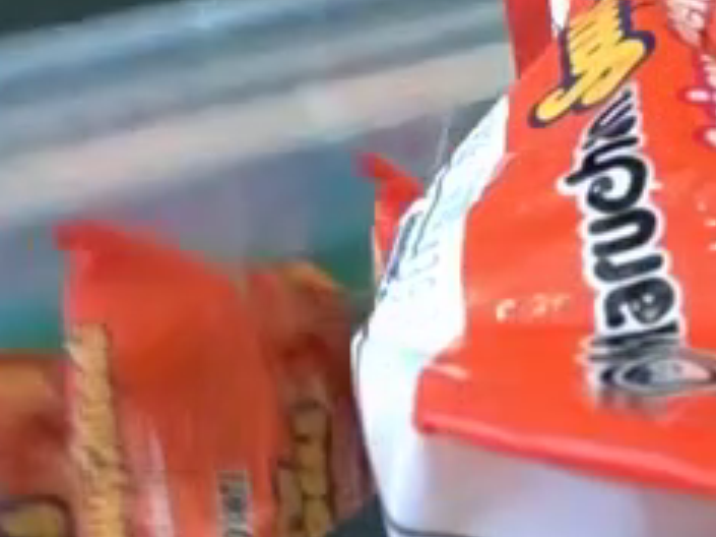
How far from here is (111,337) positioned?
0.224 metres

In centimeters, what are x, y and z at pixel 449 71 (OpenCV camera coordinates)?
(3.3, -6.8, 34.9)

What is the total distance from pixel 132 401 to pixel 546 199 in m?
0.163

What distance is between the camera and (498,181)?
0.082m

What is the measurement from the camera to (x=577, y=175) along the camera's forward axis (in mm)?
77

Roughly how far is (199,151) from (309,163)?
3.5 cm

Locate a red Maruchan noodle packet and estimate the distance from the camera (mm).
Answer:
(705, 373), 59 mm

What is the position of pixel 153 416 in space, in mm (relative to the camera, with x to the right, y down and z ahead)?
(-43, 32, 222)

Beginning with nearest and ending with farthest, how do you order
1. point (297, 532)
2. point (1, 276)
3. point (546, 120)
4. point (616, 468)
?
1. point (616, 468)
2. point (546, 120)
3. point (297, 532)
4. point (1, 276)

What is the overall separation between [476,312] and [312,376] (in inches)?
6.72

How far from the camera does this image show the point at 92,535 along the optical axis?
223 mm

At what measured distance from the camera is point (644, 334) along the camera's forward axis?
0.063 meters

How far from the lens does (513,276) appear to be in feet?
0.232

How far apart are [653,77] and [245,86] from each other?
0.278 metres

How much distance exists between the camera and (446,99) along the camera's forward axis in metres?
0.338

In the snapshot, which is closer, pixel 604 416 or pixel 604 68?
pixel 604 416

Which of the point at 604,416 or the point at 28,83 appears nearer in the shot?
the point at 604,416

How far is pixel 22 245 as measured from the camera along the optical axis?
0.331 metres
